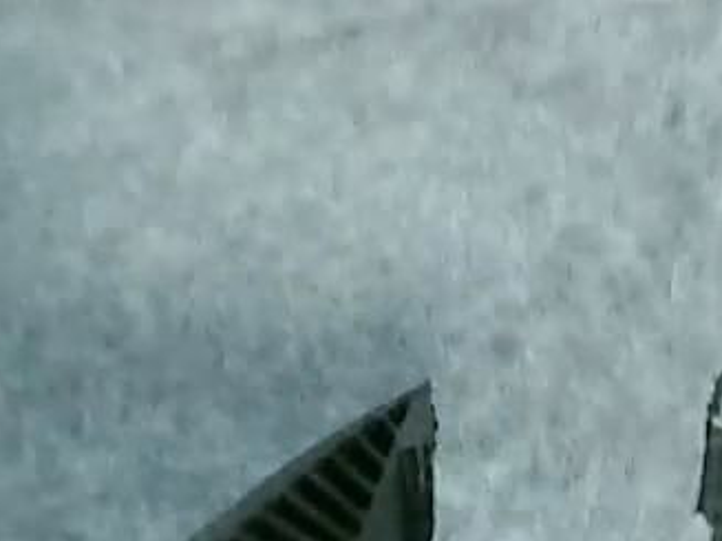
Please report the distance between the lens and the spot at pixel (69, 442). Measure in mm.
207 mm
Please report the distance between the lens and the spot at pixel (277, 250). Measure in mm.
212 mm
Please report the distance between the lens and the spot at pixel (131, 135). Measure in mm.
228 mm
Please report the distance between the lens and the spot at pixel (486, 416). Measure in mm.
191 mm
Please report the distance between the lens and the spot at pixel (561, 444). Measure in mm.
187 mm
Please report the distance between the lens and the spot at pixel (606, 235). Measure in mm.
198 mm
